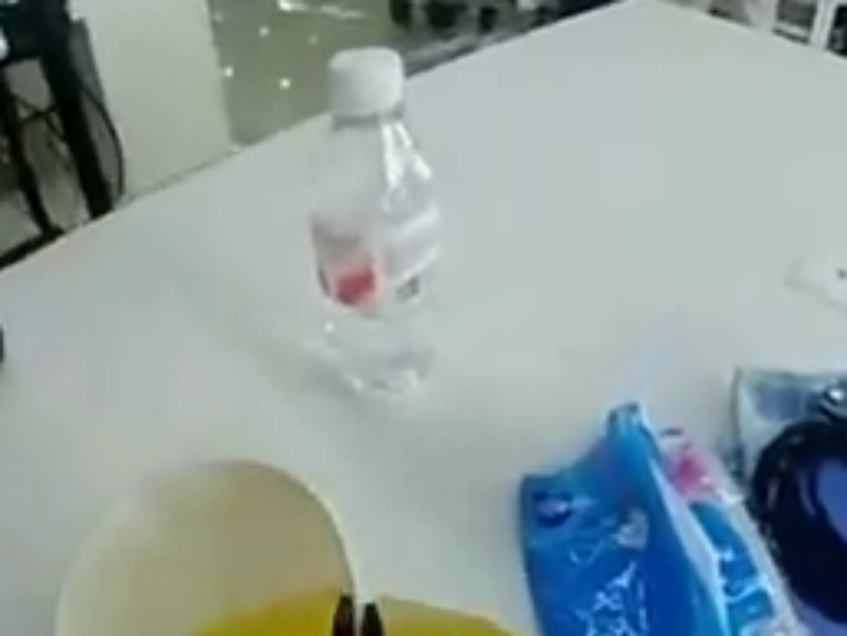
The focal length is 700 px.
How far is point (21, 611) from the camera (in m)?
0.273
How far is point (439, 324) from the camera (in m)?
0.406
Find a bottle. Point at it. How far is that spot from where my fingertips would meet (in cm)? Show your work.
Where the fingertips would meet: pixel (414, 581), depth ≈ 12.8 cm
Bottle: pixel (370, 219), depth ≈ 29.5 cm
Ahead = object depth - fingertip depth = 29.5 - 12.8 = 16.7 cm
Right of the fingertips ≈ -0.5 cm
Down from the fingertips ≈ -8.8 cm
Total distance = sqrt(ahead^2 + right^2 + down^2) = sqrt(16.7^2 + (-0.5)^2 + (-8.8)^2) = 18.9 cm
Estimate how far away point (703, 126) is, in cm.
58.9
